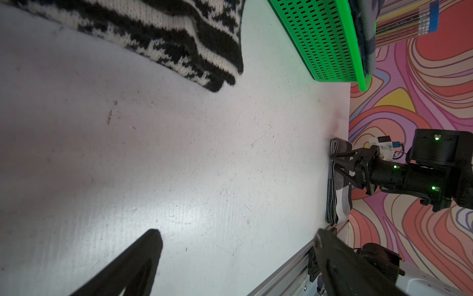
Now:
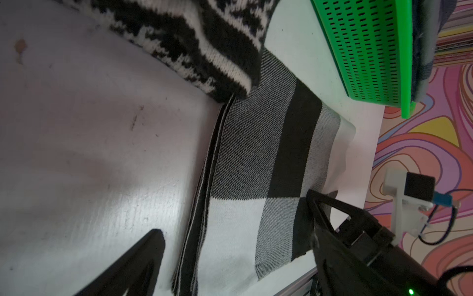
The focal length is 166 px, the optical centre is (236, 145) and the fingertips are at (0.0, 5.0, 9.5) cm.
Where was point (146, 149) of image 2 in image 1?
[125, 141]
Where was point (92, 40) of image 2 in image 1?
[58, 41]
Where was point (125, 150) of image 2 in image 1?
[104, 144]
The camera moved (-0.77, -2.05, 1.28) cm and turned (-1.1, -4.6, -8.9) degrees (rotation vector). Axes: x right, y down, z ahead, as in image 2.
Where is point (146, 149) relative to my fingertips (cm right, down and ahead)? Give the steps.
Same point in image 1: (125, 141)
Lens distortion: small
Without the rotation = (125, 141) rotated by (1.1, 4.6, 8.9) degrees = (145, 123)
Disparity in y = 123 − 149 = -26 px
Pixels from centre = 123 − 145 = -22 px
Depth = (focal length × move down − pixels from centre × move ahead) / disparity = (166 × (-2.05) − (-22) × 1.28) / (-26) = (-340.3 − (-28.16)) / (-26) = -312.14 / (-26) = 12.0 cm
Right of the camera = (x − centre x) × depth / focal length = (146 − 236) × 12.0 / 166 = -6.5 cm
Down from the camera = (y − centre y) × depth / focal length = (149 − 145) × 12.0 / 166 = 0.3 cm
From the fingertips = (right, down, depth) − fingertips = (-6.5, 0.3, 12.0) − (0.0, 5.0, 9.5) = (-6.5, -4.7, 2.5) cm
Between the fingers? no
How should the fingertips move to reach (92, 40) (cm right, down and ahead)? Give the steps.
Same point in image 1: (58, 41)
Lens distortion: small
Without the rotation = (58, 41) rotated by (1.1, 4.6, 8.9) degrees = (99, 21)
Disparity in y = 21 − 40 = -19 px
Pixels from centre = 21 − 145 = -124 px
Depth = (focal length × move down − pixels from centre × move ahead) / disparity = (166 × (-2.05) − (-124) × 1.28) / (-19) = (-340.3 − (-158.72)) / (-19) = -181.58 / (-19) = 9.6 cm
Right of the camera ≈ -8.5 cm
Down from the camera ≈ -5.7 cm
From the fingertips = (right, down, depth) − fingertips = (-8.5, -5.7, 9.6) − (0.0, 5.0, 9.5) = (-8.5, -10.7, 0.1) cm
Between the fingers? no
